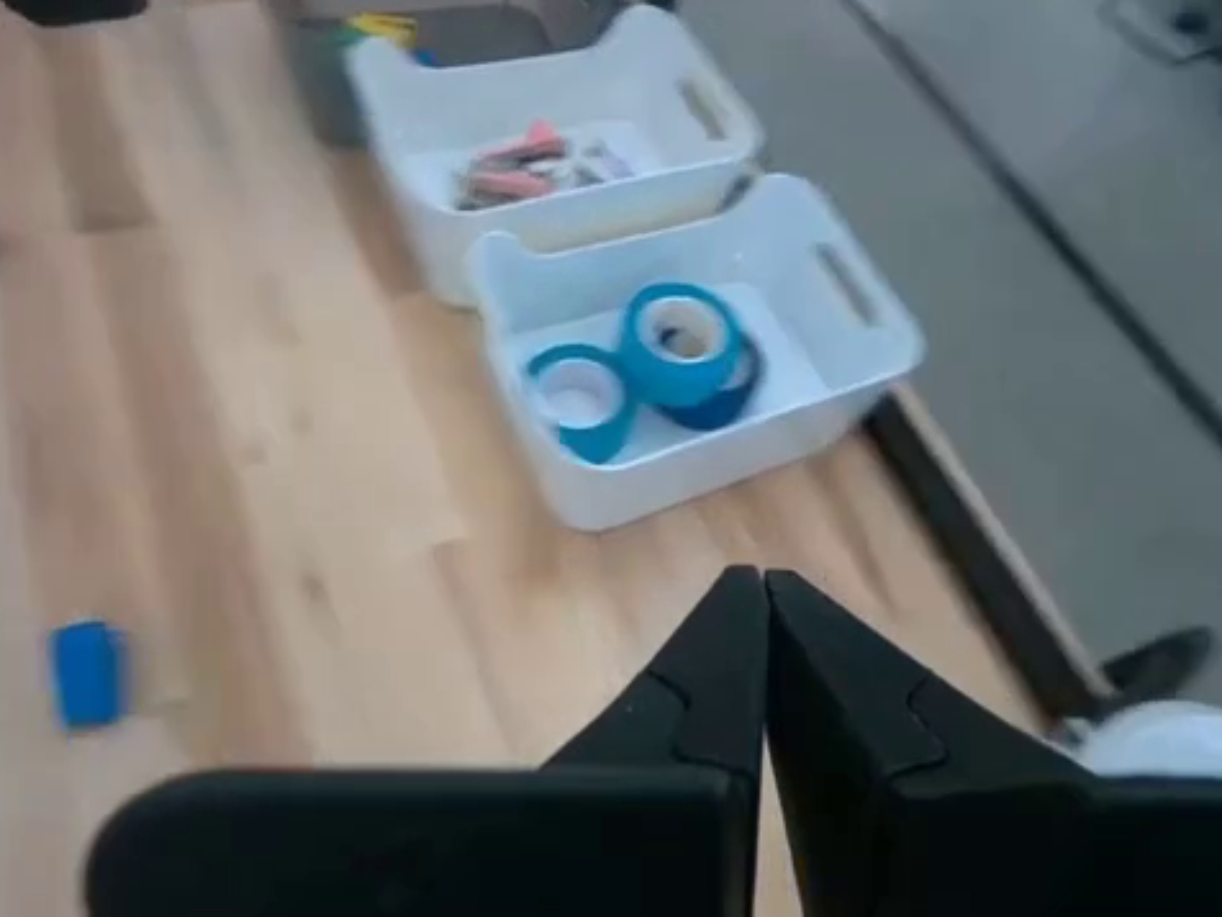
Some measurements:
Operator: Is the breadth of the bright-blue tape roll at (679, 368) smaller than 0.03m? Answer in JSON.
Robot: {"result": false}
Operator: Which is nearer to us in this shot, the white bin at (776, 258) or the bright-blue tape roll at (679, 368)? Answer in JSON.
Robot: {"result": "bright-blue tape roll"}
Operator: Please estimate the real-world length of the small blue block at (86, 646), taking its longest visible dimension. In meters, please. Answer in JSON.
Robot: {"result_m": 0.039}
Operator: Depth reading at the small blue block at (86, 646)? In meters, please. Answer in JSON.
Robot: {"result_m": 0.323}
